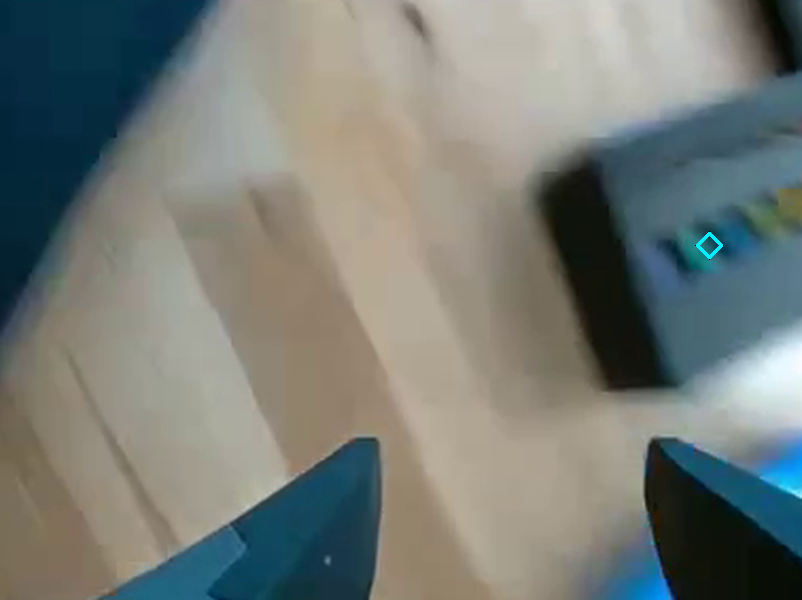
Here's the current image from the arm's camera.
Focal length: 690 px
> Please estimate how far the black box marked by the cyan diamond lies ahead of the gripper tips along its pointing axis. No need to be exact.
172 mm
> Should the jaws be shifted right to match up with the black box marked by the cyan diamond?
yes
